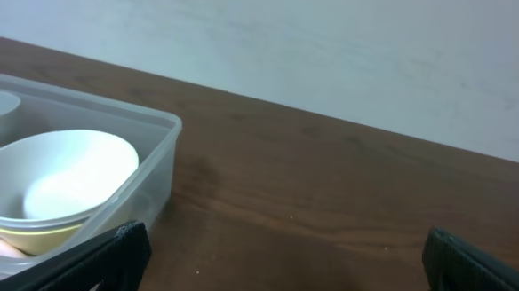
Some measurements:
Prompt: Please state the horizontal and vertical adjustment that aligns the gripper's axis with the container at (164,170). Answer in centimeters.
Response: 11.8 to the left and 7.3 down

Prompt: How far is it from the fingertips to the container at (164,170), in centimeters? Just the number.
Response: 22.4

